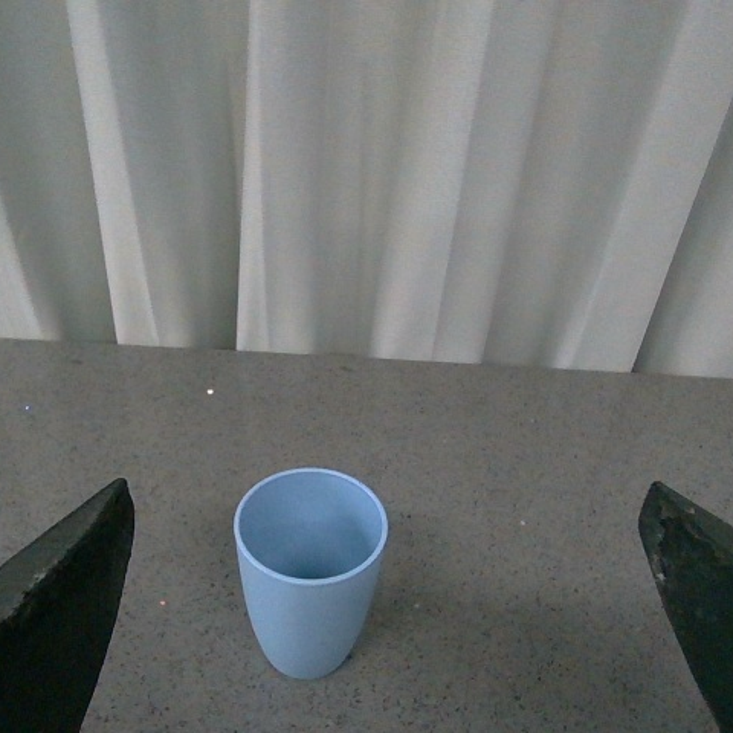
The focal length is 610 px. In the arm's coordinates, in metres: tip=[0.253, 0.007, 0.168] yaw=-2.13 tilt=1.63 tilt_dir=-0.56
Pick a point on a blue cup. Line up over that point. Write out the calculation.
Blue cup: at (310, 527)
Going straight down, the gripper lands: below the image
Error right in the image ≈ -0.010 m
Error up in the image ≈ 0.207 m
Image right, in the arm's axes = (cos(yaw), sin(yaw)) = (cos(-2.13), sin(-2.13)) = (-0.531, -0.848)
Image up, in the arm's axes = (-sin(yaw), cos(yaw)) = (0.848, -0.531)
Move = error right × image right + error up × image up = -0.010 × (-0.531, -0.848) + 0.207 × (0.848, -0.531) = (0.181, -0.101) m
Target = tip + move = (0.253, 0.007) + (0.181, -0.101) = (0.434, -0.094) m
Distance to move = √(0.181² + (-0.101)²) = 0.207 m
Lined up to begin with (within 0.02 m)? 0.207 ≥ 0.02, so no
